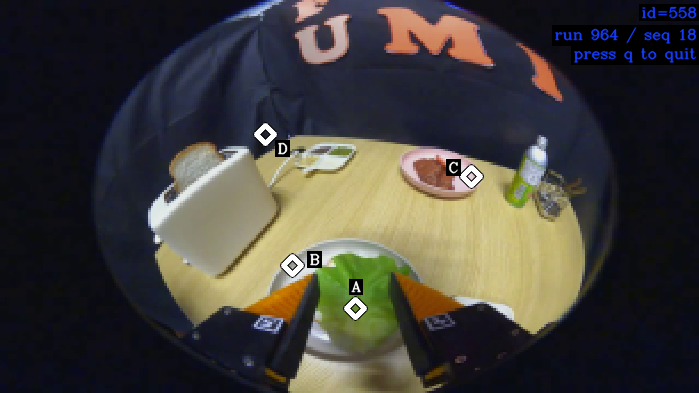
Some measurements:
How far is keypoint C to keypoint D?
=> Roughly 1.048 m
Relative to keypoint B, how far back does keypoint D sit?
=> Roughly 0.670 m
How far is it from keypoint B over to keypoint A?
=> Roughly 0.130 m
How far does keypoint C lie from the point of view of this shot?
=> Roughly 0.384 m
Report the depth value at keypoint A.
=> Roughly 0.131 m
